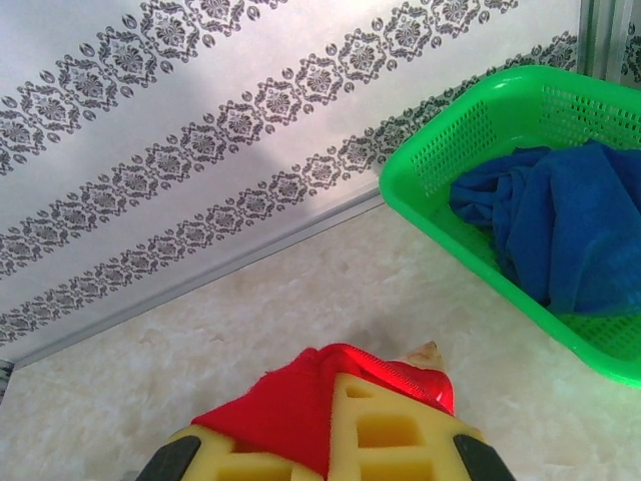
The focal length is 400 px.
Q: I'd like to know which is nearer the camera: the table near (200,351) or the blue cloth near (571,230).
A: blue cloth
